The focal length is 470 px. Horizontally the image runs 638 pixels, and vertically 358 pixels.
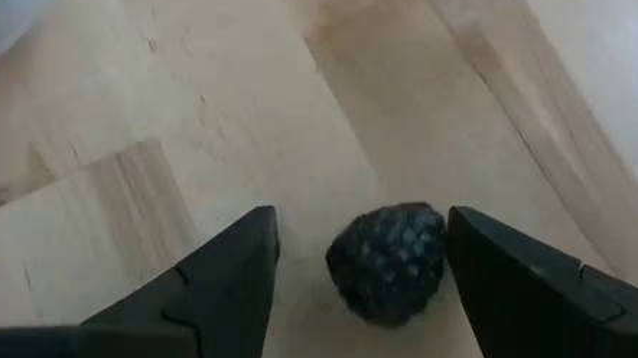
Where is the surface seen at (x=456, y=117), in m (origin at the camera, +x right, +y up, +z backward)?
(0.035, 0.016, -0.118)

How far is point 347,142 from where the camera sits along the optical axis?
0.385 feet

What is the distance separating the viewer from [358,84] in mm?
120

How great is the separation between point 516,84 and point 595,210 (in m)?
0.037

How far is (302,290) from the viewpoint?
11.1cm

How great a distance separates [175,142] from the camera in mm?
118

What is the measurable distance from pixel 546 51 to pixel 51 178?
13.1 cm

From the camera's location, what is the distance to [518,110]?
0.388 ft

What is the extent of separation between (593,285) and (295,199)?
0.066 m

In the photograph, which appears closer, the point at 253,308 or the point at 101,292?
the point at 253,308

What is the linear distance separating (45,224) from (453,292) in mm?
98

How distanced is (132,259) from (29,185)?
0.106 ft

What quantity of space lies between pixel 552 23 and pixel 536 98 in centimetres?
2.3

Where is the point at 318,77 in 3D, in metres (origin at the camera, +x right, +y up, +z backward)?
(0.000, 0.027, -0.121)

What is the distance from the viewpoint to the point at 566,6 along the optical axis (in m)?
0.124

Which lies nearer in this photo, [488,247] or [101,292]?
[488,247]

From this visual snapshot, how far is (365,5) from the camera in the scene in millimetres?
124

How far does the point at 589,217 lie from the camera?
11.3 centimetres

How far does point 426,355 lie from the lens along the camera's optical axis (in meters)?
0.108

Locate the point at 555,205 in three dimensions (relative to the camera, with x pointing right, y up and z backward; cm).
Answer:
(5.8, -0.6, -11.4)

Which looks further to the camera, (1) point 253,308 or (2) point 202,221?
(2) point 202,221
